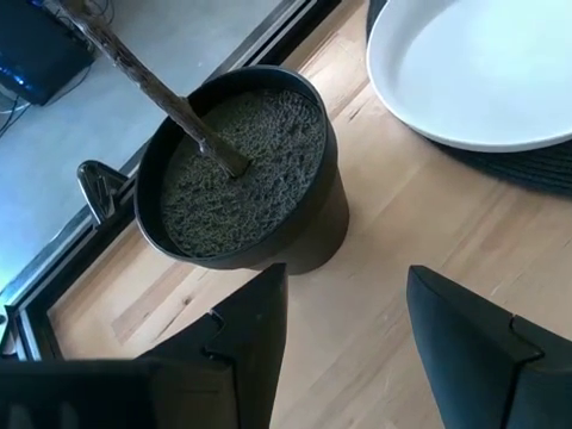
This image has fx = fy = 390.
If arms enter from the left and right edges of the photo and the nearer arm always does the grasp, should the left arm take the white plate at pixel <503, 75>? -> no
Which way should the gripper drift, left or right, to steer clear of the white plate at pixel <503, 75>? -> left
